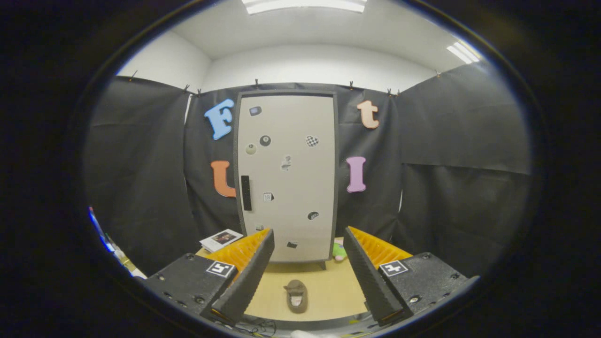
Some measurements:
distance camera to the black handle = 21.6 inches.
true width of the cabinet = 15.2 inches.
lens-to-booklet distance = 29.9 inches.
